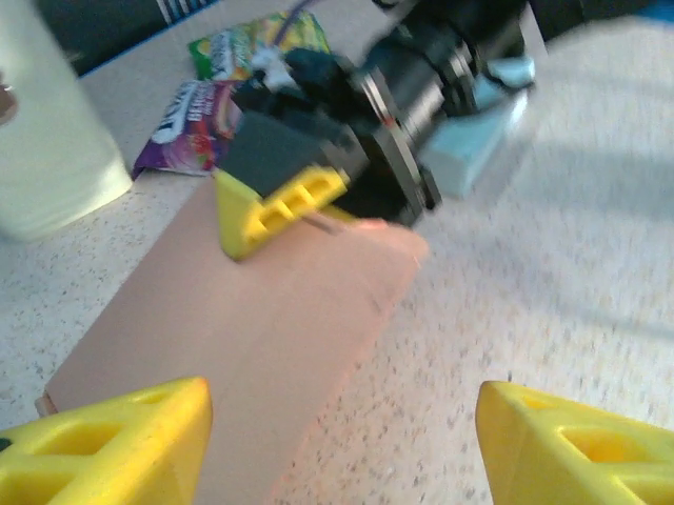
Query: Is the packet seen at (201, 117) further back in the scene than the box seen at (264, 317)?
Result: yes
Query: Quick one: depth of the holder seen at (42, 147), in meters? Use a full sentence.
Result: The distance between the lens and the holder seen at (42, 147) is 0.310 meters.
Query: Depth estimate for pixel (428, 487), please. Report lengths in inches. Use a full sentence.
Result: Along the camera's viewing axis, pixel (428, 487) is 8.2 inches out.
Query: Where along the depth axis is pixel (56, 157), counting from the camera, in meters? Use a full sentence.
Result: The camera sees pixel (56, 157) at a depth of 0.320 meters.
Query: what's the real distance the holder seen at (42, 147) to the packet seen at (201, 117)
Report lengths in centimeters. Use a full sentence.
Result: A straight line from the holder seen at (42, 147) to the packet seen at (201, 117) would be 12.8 centimeters long.
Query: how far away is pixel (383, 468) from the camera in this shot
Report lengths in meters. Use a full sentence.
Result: In camera coordinates, pixel (383, 468) has a depth of 0.215 meters.
